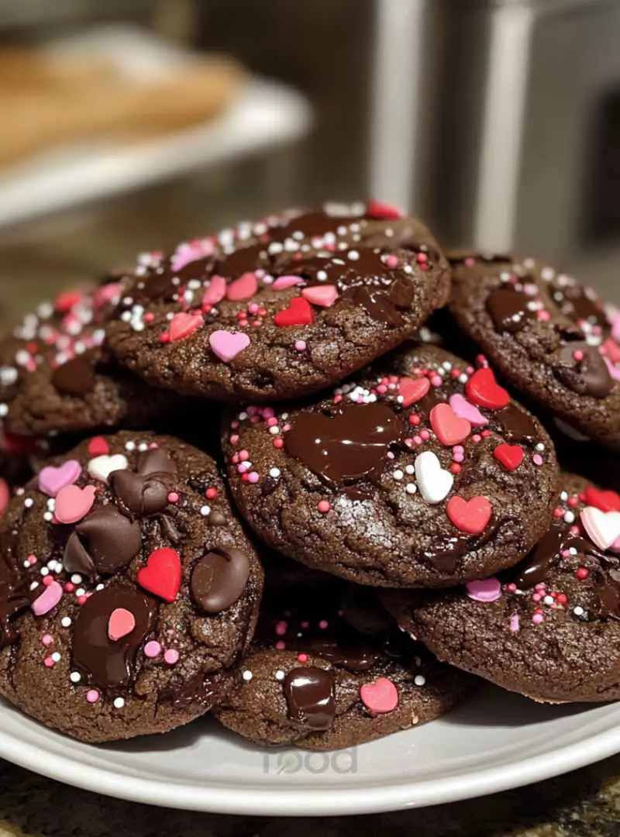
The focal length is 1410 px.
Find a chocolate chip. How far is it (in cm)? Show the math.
Location: (219, 579)
Opposite edges: (199, 609), (239, 550)
Apparent span = √((239 − 199)² + (609 − 550)²) = 71 px
True span ≈ 1.6 cm
Distance from the camera = focal length × true span ÷ apparent span = 1410 × 1.6 ÷ 71 = 31.8 cm
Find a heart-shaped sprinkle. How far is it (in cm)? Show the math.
Location: (161, 573)
Opposite edges: (160, 597), (163, 546)
Apparent span = √((163 − 160)² + (597 − 546)²) = 51 px
True span ≈ 1.1 cm
Distance from the camera = focal length × true span ÷ apparent span = 1410 × 1.1 ÷ 51 = 30.4 cm
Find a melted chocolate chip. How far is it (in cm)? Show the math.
Location: (344, 442)
Opposite edges: (287, 452), (400, 431)
Apparent span = √((400 − 287)² + (452 − 431)²) = 115 px
True span ≈ 2.5 cm
Distance from the camera = focal length × true span ÷ apparent span = 1410 × 2.5 ÷ 115 = 30.7 cm
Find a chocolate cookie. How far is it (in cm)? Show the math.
Location: (280, 303)
Opposite edges: (109, 343), (446, 263)
Apparent span = √((446 − 109)² + (343 − 263)²) = 346 px
True span ≈ 7.9 cm
Distance from the camera = focal length × true span ÷ apparent span = 1410 × 7.9 ÷ 346 = 32.2 cm
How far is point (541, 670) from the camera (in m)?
0.301
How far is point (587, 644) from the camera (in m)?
0.304
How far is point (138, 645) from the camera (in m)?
0.300
